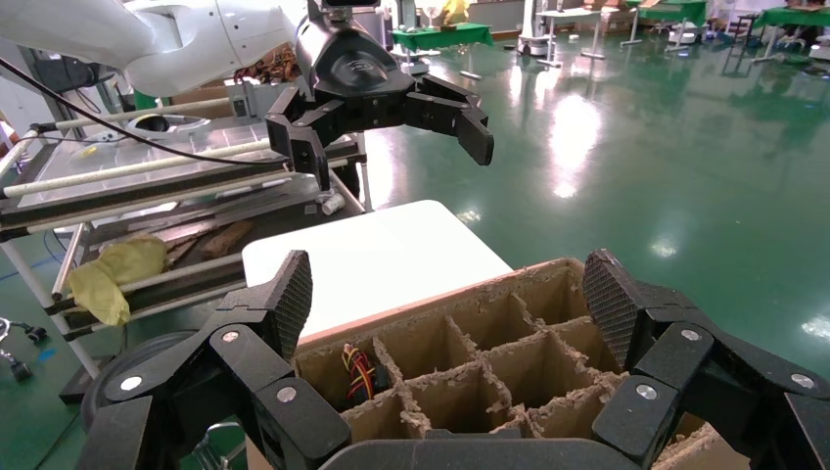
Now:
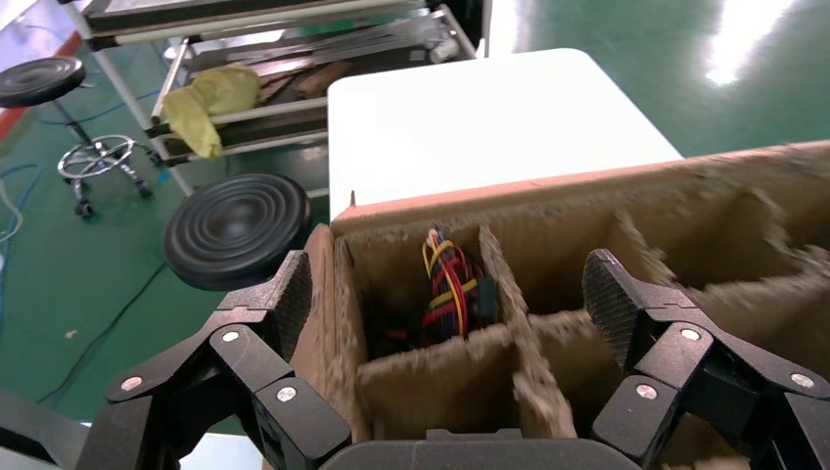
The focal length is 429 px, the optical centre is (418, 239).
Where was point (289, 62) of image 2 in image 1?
[192, 226]
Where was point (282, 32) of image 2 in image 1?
[181, 201]
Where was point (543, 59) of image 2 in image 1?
[410, 211]
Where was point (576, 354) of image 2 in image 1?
[432, 395]
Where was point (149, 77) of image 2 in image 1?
[26, 252]
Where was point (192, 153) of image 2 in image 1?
[97, 323]
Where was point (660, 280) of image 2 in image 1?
[470, 349]
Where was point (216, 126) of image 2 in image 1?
[125, 294]
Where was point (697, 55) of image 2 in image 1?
[532, 183]
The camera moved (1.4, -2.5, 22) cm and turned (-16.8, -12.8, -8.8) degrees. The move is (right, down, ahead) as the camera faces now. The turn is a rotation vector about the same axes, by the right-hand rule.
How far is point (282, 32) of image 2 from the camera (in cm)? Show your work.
In image 1: (181, 201)
Lens distortion: small
Corrected for the turn = (181, 201) rotated by (16.8, 12.8, 8.8) degrees = (299, 47)
Disparity in x = 299 - 282 = 17 px
Pixels from centre = 299 - 418 = -119 px
Depth = (focal length × move right - pixels from centre × move ahead) / disparity = (429 × 1.4 - (-119) × 22) / 17 = (600.6 - (-2618)) / 17 = 3218.6 / 17 = 189.3 cm
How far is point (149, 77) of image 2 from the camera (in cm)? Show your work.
In image 1: (26, 252)
Lens distortion: small
Corrected for the turn = (26, 252) rotated by (16.8, 12.8, 8.8) degrees = (171, 84)
Disparity in x = 171 - 149 = 22 px
Pixels from centre = 171 - 418 = -247 px
Depth = (focal length × move right - pixels from centre × move ahead) / disparity = (429 × 1.4 - (-247) × 22) / 22 = (600.6 - (-5434)) / 22 = 6034.6 / 22 = 274.3 cm
